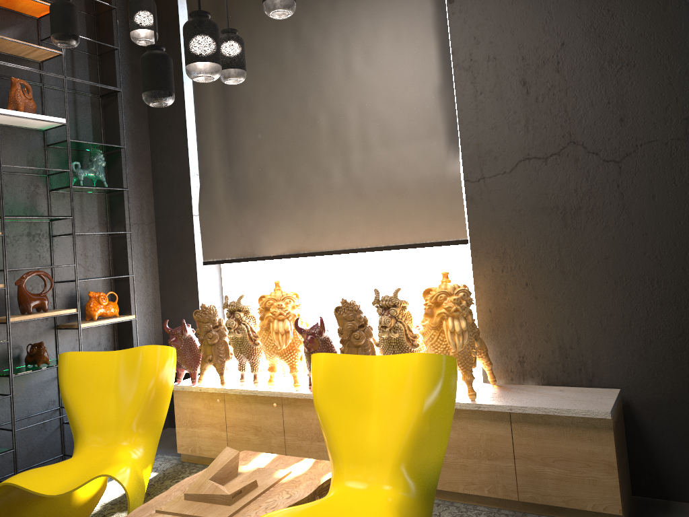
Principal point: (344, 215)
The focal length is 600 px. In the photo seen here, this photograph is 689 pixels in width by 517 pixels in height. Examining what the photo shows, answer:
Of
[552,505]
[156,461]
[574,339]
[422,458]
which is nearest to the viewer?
[422,458]

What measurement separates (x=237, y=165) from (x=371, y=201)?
1169mm

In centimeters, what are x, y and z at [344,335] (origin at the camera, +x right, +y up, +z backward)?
(0, -66, -325)

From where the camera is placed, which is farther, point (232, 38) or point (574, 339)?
point (574, 339)

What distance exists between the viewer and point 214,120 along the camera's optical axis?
15.3ft

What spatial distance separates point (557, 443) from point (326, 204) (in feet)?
6.84

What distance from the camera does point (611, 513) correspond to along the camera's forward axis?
8.62 ft

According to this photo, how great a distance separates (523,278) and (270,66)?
2.37 meters

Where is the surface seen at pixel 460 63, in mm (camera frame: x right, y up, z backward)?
(664, 868, -3405)

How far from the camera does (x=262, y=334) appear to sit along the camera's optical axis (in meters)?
3.52

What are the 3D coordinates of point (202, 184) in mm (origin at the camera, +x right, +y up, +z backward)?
(-1128, 247, -4716)

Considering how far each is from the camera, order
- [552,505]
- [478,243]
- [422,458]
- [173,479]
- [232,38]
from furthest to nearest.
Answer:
[173,479] → [478,243] → [552,505] → [232,38] → [422,458]

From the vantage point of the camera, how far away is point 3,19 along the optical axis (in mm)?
4218

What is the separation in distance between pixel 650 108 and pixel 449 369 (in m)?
1.65

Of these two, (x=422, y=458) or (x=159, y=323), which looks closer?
(x=422, y=458)

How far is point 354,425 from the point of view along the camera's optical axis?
8.09 feet

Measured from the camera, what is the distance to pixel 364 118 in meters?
3.97

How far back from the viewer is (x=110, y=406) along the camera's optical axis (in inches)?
128

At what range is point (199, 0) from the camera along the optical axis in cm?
206

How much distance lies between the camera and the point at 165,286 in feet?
16.1

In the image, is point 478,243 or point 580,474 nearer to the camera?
point 580,474

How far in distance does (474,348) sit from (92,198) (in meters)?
3.24

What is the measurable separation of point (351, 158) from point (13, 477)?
2572 millimetres
